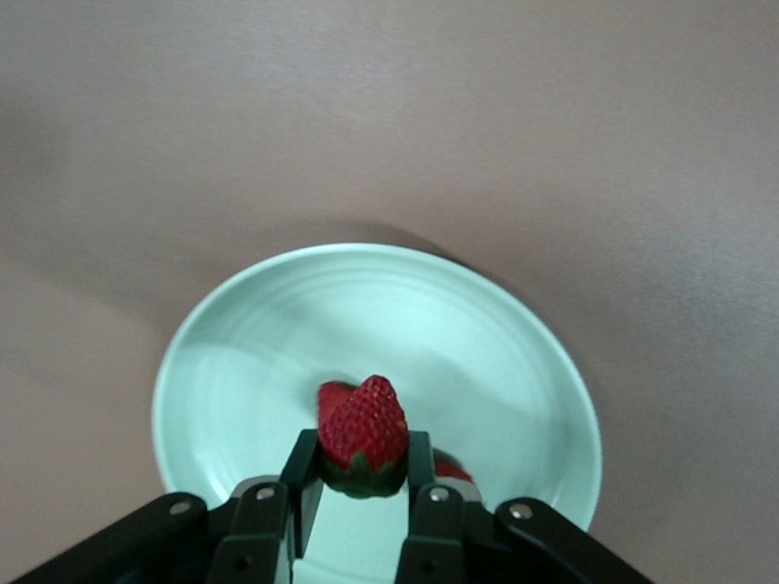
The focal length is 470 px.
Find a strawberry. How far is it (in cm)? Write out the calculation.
Position in the image: (363, 434)
Opposite edges: (363, 382), (363, 497)
Size in the image = 497 − 382 = 115 px
Actual size ≈ 3.6 cm
Distance from the camera = focal length × actual size / size in the image = 470 × 3.6 / 115 = 14.7 cm
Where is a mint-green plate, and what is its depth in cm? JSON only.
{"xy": [482, 377], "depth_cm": 20.9}
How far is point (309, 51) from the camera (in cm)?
18.6
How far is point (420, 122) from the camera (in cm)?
18.8
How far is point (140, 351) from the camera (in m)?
0.237
